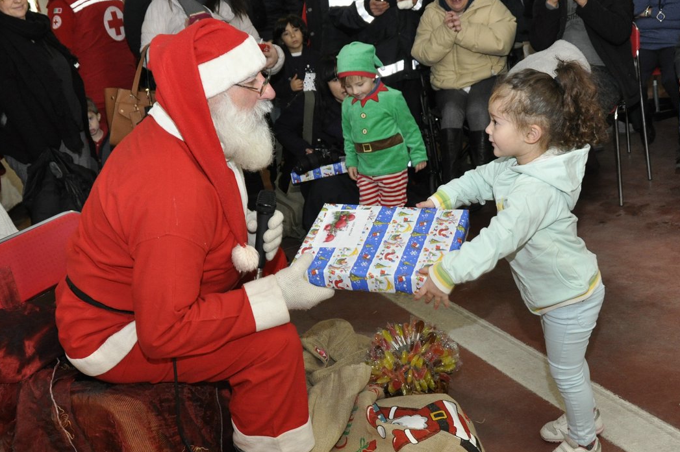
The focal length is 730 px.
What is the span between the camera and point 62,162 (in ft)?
14.1

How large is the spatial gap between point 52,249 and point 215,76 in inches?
42.5

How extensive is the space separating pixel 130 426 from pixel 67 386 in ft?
0.91

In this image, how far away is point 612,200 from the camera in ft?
15.7

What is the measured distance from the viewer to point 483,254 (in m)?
2.18

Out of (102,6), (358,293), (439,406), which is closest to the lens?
(439,406)

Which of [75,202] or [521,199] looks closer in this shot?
[521,199]

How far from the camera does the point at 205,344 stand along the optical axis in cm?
210

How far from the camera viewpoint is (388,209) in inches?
109

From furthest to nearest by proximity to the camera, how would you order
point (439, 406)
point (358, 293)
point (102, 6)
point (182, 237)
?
1. point (102, 6)
2. point (358, 293)
3. point (439, 406)
4. point (182, 237)

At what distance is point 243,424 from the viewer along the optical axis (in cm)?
235

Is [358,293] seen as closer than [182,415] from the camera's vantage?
No

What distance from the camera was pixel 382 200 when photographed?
177 inches

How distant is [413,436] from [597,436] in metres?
0.69

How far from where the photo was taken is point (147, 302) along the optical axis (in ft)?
6.60

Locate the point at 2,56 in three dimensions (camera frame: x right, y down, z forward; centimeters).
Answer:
(-197, -99, 436)

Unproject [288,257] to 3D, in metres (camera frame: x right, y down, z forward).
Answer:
(-0.34, 0.21, 4.77)

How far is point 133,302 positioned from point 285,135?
2.94 m

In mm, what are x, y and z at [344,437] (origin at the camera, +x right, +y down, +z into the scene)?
(16, 729, 2486)

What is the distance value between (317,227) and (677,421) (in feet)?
4.87

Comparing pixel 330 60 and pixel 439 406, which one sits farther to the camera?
pixel 330 60

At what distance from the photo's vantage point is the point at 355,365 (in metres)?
2.68

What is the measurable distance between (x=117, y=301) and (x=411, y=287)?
3.03 feet
